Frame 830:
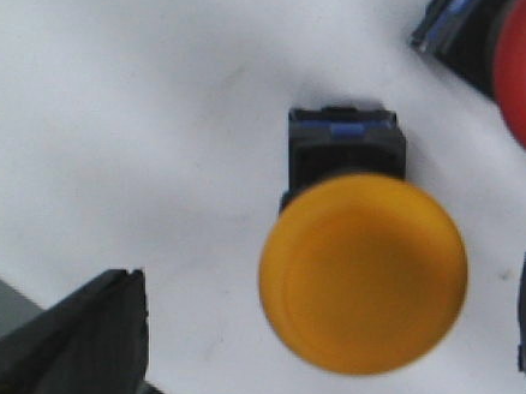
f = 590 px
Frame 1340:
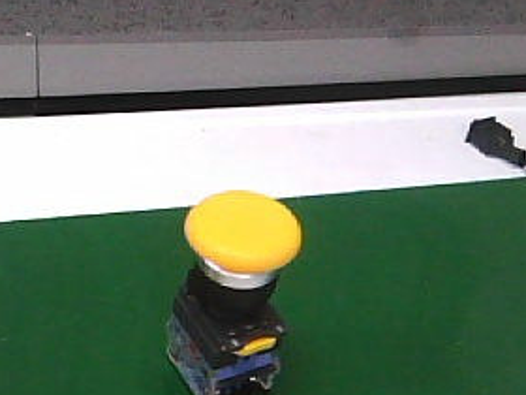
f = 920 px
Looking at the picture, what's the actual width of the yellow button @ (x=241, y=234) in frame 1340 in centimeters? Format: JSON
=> {"value_cm": 3.7}
